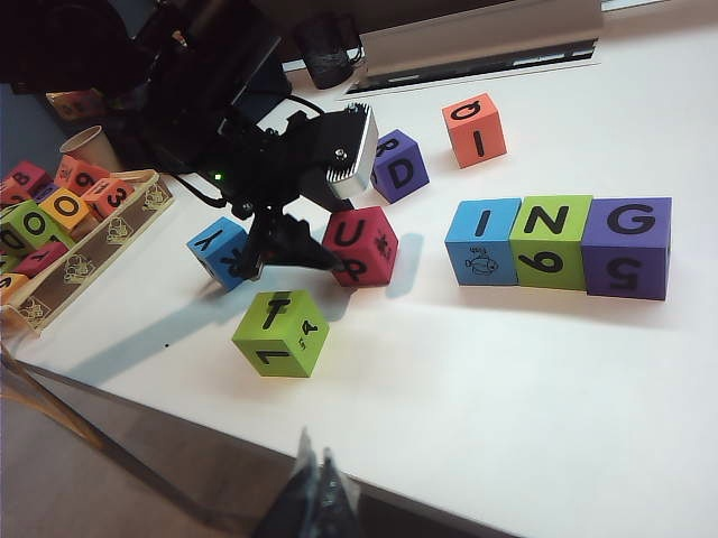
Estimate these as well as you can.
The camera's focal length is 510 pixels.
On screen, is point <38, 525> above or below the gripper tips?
Below.
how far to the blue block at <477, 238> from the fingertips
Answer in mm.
Approximately 314 mm.
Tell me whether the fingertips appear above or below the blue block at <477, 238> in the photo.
Below.
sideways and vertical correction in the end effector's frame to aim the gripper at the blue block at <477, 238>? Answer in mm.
Right by 89 mm / down by 103 mm.
